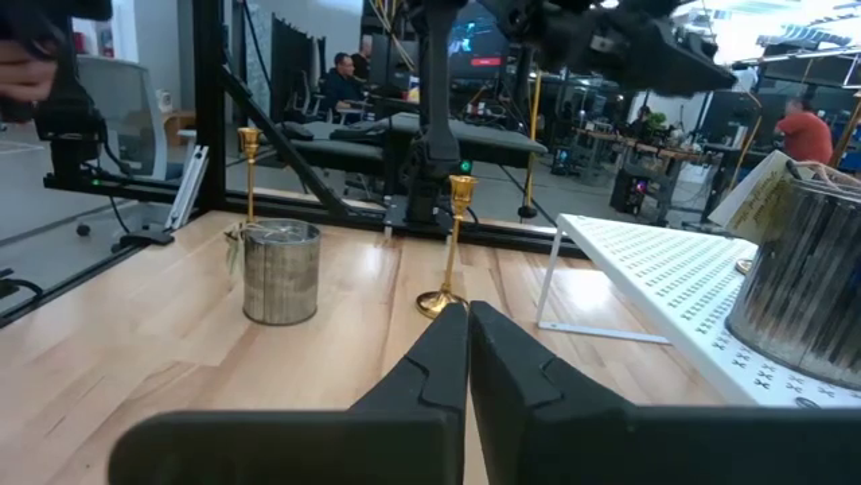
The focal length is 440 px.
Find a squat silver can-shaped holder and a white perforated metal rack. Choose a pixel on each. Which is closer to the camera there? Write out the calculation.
Squat silver can-shaped holder: pixel (283, 240), depth ≈ 42.7 cm
White perforated metal rack: pixel (670, 267), depth ≈ 36.0 cm
Depths: 36.0 < 42.7
Answer: white perforated metal rack
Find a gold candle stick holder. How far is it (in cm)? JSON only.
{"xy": [432, 301], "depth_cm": 53.1}
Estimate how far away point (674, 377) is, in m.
0.455
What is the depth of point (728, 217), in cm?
25.7
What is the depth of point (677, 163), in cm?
406.4
